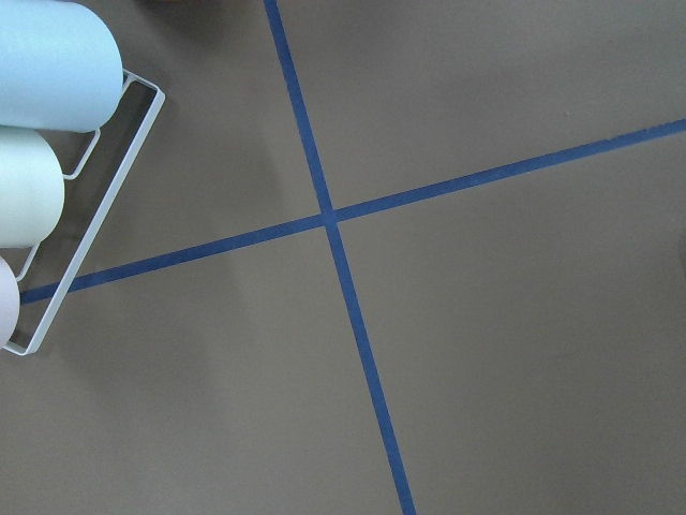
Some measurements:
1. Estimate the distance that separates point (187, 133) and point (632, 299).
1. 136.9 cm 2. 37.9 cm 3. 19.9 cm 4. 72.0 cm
2
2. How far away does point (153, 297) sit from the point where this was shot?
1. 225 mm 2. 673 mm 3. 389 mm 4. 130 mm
3
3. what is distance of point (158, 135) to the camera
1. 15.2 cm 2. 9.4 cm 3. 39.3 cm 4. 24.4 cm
3
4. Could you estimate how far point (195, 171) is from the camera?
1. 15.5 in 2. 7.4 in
1
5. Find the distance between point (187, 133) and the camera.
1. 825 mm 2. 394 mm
2
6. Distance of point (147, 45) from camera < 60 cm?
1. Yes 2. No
1
